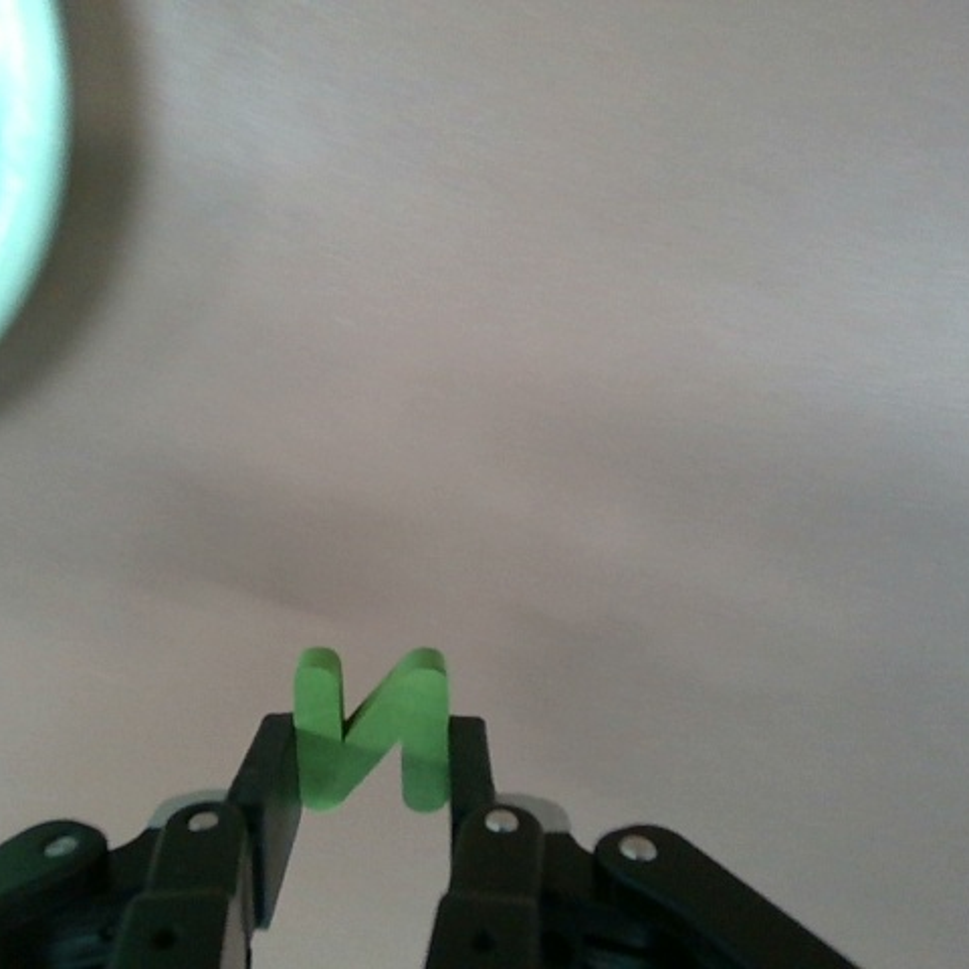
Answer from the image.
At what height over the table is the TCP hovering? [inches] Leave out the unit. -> 3.3
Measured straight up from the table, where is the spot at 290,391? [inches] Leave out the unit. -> 0.0
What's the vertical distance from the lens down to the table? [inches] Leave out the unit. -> 8.7
